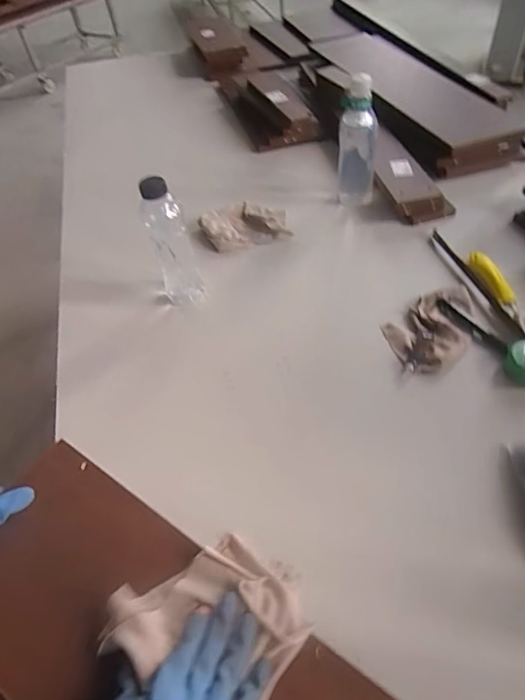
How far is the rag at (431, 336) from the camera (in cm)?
73.8
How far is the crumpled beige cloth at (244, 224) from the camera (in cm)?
94.2
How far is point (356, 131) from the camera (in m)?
0.903
